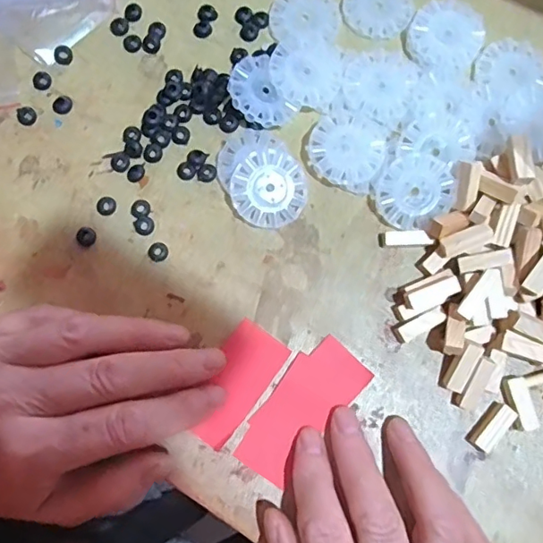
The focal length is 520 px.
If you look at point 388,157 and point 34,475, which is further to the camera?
point 388,157

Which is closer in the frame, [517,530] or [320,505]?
[320,505]

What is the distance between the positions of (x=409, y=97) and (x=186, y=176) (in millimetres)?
126

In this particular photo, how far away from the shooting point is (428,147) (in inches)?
10.72

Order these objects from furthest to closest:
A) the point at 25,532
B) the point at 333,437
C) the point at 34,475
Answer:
the point at 25,532 → the point at 333,437 → the point at 34,475

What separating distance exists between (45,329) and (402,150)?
19.3 centimetres

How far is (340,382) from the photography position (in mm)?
264

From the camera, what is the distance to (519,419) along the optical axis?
259 mm

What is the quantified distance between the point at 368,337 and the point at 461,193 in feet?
0.29

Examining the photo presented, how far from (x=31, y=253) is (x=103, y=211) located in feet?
0.14

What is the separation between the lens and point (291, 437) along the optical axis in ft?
0.84

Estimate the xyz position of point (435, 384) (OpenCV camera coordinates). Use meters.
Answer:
(0.081, 0.056, 0.265)

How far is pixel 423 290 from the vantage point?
264 mm

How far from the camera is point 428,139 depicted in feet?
0.89

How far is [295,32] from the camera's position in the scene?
289 mm

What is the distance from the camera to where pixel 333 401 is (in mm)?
261

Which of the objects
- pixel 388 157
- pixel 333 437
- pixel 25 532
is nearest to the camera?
pixel 333 437

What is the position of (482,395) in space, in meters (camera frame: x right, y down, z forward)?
(0.104, 0.061, 0.263)

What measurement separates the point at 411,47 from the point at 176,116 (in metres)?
0.14

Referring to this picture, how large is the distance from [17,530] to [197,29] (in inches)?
14.08

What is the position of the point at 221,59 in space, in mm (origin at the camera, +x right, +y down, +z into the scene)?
(-28, -118, 289)

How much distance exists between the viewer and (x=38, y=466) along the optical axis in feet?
0.69

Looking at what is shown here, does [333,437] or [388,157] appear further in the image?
[388,157]
